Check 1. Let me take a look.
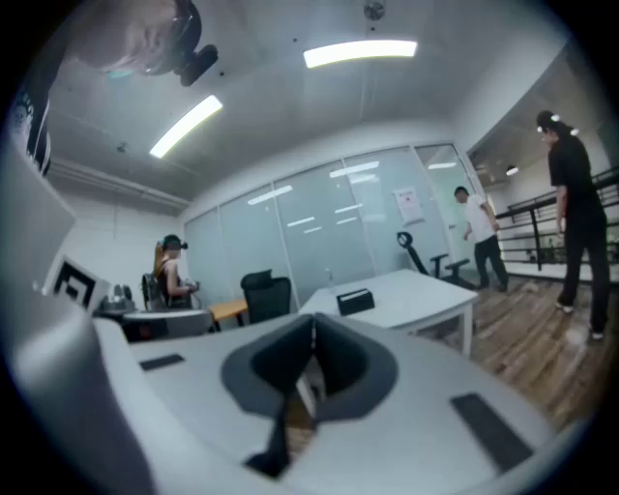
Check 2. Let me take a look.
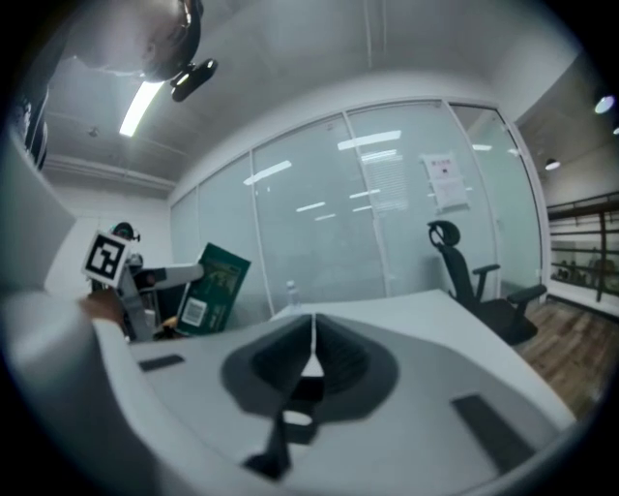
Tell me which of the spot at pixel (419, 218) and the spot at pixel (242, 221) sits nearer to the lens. the spot at pixel (419, 218)
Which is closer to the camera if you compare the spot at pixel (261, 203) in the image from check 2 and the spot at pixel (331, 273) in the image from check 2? the spot at pixel (331, 273) in the image from check 2
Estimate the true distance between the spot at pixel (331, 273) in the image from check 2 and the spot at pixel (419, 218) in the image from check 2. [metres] about 0.82 meters
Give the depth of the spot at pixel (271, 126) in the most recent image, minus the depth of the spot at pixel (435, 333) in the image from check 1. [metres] 0.87 meters
